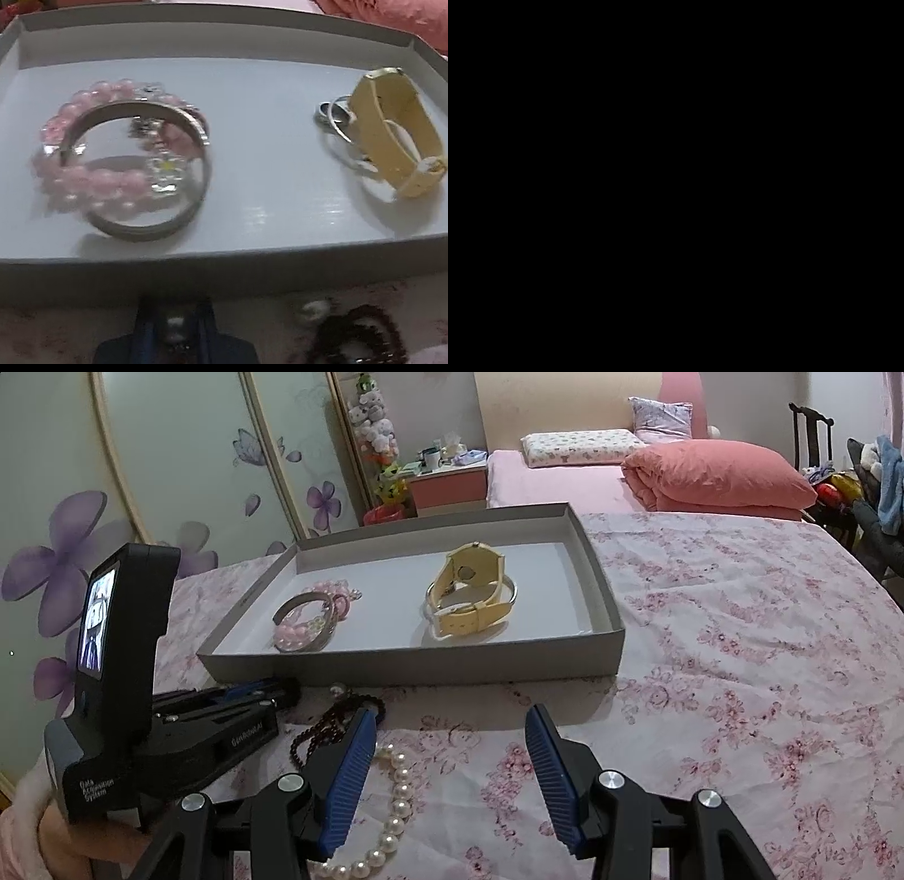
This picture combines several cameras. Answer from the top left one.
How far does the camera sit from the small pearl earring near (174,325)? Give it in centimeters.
Roughly 11.0 cm from the viewpoint.
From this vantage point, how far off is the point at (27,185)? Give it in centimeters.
I'd say 15.6 cm.
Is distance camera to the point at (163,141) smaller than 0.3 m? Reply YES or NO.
YES.
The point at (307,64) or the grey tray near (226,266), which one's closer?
That's the grey tray near (226,266).
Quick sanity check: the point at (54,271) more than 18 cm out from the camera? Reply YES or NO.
NO.
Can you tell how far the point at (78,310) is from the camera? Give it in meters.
0.119 m or so.
